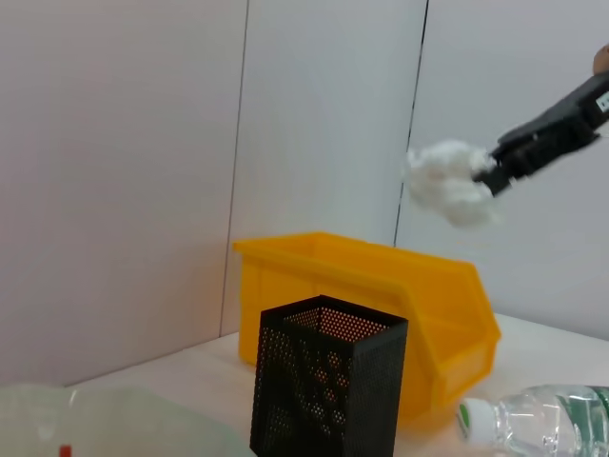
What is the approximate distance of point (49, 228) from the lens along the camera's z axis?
0.431 m

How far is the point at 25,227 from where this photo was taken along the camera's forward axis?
41.5cm

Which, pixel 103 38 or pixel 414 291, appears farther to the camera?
pixel 414 291

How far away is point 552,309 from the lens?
2.655 feet

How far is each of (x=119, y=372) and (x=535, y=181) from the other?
0.602m

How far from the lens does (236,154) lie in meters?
0.588

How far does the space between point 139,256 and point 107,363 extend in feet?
0.309

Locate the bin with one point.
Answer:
(382, 306)

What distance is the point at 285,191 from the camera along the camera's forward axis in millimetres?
668

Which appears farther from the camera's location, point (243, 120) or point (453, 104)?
point (453, 104)

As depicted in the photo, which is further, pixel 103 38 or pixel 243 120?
pixel 243 120

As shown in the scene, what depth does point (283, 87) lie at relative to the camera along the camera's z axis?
63.2 cm

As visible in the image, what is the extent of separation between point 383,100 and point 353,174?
12.1cm

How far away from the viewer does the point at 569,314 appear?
0.798m

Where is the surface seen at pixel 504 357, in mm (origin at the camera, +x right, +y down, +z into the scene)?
(232, 142, 655)

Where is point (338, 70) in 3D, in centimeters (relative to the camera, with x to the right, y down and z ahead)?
(4.9, -19.7, 71.5)

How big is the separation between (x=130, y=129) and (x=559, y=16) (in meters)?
0.606

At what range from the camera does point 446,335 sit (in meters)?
0.541

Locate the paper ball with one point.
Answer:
(449,181)
